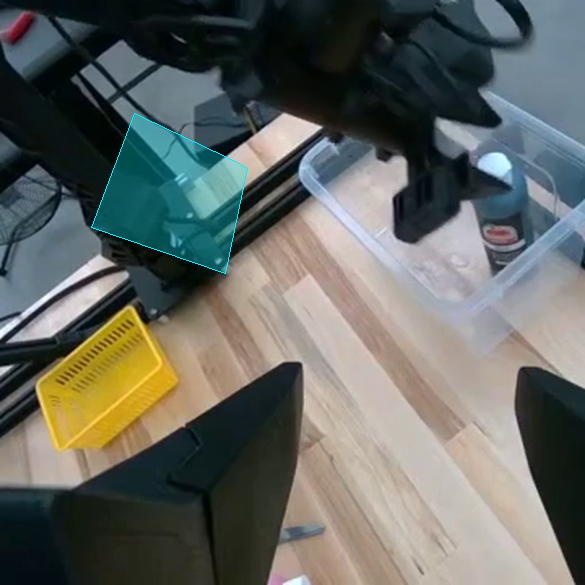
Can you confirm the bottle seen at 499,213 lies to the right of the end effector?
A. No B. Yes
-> B
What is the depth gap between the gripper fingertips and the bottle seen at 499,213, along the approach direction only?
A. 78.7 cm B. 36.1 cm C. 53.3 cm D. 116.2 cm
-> B
